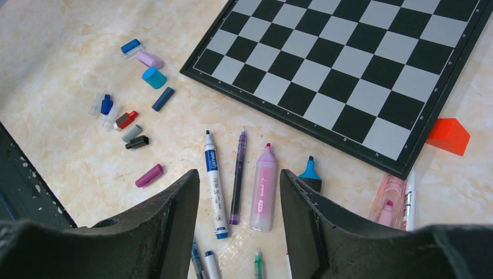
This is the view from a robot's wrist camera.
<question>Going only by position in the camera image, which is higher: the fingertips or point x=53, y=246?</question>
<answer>the fingertips</answer>
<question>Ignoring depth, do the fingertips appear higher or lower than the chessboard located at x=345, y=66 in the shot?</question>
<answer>lower</answer>
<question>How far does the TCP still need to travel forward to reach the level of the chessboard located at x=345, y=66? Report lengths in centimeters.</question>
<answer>18.2 cm</answer>
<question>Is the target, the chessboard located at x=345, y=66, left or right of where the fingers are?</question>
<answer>right</answer>
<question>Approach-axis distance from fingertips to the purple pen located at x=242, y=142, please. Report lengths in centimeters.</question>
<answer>12.7 cm</answer>
